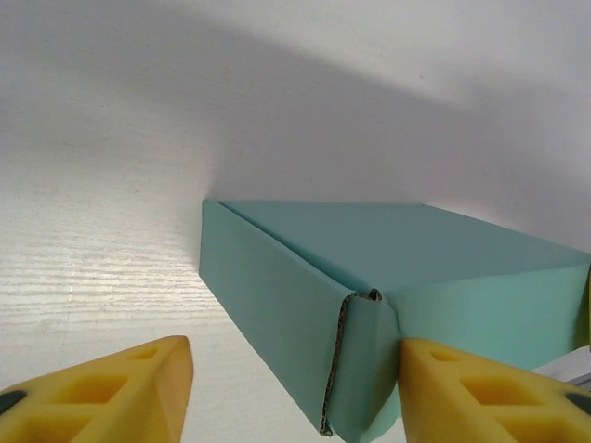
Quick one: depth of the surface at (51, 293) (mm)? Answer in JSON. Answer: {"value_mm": 140}
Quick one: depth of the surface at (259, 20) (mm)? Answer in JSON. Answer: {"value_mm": 150}
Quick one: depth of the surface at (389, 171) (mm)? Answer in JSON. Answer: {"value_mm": 218}
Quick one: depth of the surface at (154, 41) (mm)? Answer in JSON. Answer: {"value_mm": 132}
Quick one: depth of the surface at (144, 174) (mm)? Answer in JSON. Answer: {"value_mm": 145}
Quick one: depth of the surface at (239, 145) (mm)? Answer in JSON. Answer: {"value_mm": 162}
